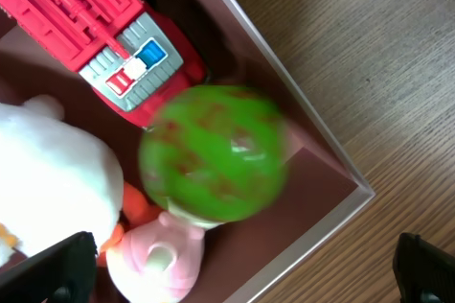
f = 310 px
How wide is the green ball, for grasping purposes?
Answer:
Probably around 7.0 cm.
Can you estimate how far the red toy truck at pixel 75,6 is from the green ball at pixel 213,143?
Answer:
roughly 8.0 cm
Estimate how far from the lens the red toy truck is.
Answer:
About 12.6 cm.
